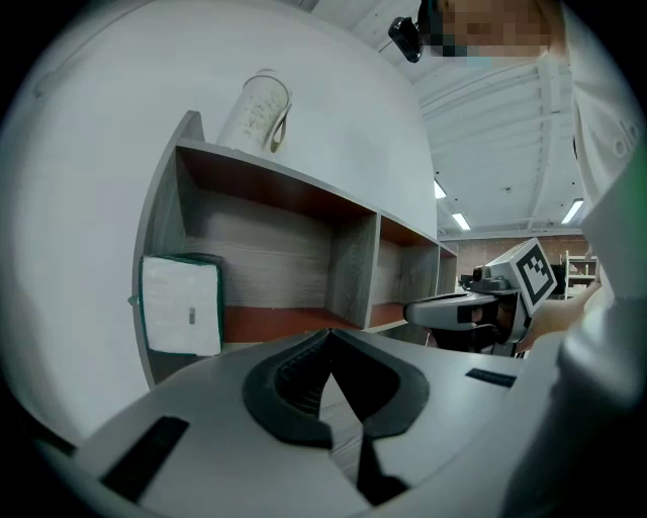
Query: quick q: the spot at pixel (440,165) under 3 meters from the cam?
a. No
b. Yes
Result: b
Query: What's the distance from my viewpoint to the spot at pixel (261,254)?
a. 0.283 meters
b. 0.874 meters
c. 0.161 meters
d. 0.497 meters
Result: a
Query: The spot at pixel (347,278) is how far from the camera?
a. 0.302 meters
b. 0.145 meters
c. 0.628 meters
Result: a
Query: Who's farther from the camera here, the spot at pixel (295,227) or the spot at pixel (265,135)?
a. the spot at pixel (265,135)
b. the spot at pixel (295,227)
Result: b
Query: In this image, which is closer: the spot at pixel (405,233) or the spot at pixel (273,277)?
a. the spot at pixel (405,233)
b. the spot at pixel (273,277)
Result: b
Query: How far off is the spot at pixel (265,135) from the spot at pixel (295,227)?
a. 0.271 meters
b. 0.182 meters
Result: b
